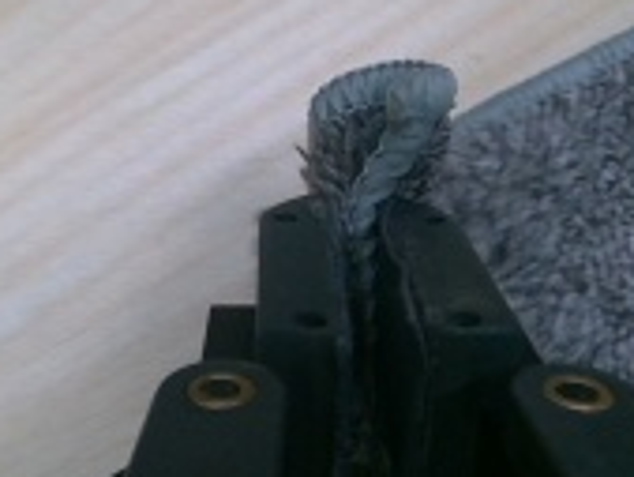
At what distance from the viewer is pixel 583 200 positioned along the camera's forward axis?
125mm

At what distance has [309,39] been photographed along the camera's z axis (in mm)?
147

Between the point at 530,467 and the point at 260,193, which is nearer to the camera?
the point at 530,467

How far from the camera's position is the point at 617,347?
0.11 metres

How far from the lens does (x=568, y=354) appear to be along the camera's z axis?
111 mm

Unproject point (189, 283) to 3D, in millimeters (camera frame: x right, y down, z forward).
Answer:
(-20, 7, 128)

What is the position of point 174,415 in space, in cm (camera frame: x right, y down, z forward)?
(-1.2, 1.5, 6.8)

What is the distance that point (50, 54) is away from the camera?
141 mm

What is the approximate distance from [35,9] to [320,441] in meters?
0.10

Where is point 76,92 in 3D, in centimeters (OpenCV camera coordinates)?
(-4.2, -2.5, 13.9)

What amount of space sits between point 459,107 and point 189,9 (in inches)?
2.05

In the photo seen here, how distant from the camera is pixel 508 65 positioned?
0.15 meters

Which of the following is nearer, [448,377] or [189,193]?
[448,377]

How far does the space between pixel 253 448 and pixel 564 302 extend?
0.211 feet

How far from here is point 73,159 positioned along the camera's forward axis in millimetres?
134

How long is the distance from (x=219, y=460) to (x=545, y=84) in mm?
99

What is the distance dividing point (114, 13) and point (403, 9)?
0.05 metres

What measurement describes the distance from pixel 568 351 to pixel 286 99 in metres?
0.06

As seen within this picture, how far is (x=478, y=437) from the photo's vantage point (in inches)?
3.16

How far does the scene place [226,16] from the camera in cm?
14.8
